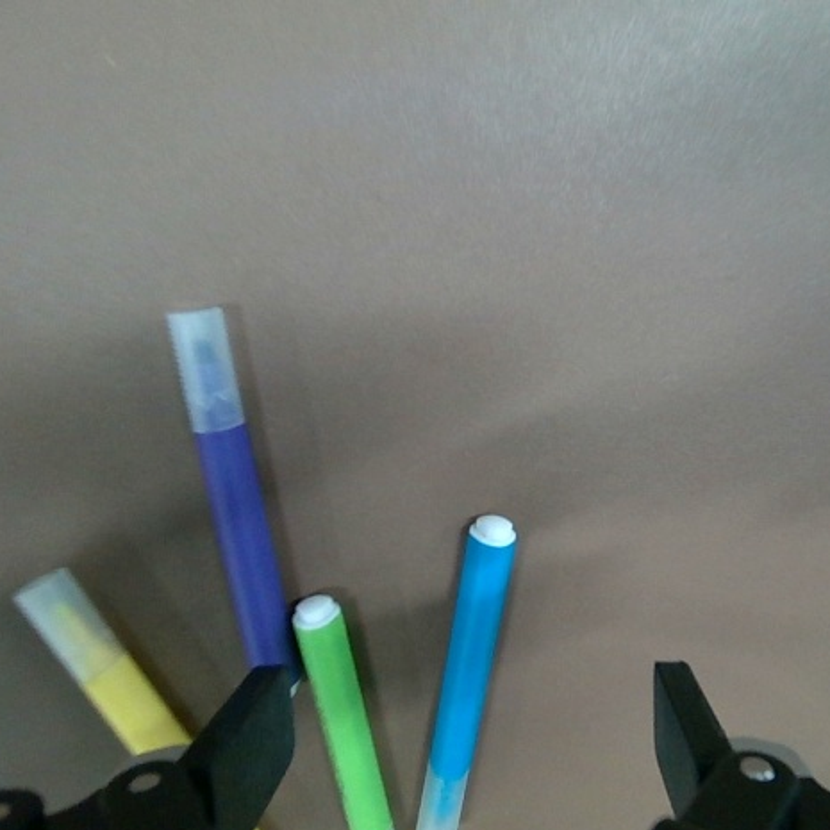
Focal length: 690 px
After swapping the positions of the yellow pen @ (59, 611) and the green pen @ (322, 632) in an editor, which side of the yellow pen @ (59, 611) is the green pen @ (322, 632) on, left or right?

Left.

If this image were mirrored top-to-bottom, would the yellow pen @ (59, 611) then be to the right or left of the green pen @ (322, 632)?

Left.

